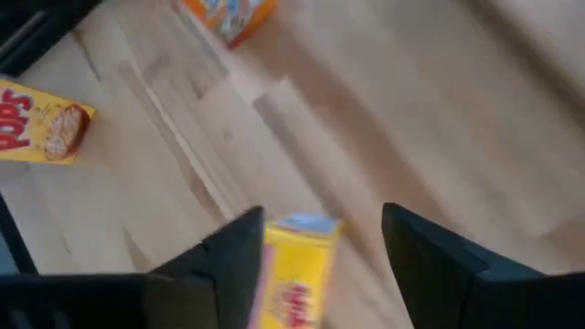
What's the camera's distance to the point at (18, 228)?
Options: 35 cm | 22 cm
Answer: 35 cm
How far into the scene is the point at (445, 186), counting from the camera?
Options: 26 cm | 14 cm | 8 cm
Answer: 26 cm
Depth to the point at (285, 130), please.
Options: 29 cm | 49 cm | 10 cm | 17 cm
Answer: 29 cm
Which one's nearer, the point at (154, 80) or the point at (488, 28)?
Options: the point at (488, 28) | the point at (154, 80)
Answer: the point at (488, 28)
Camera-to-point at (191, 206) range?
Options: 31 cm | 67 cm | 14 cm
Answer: 31 cm
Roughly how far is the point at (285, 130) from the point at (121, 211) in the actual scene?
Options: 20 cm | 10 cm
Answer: 20 cm
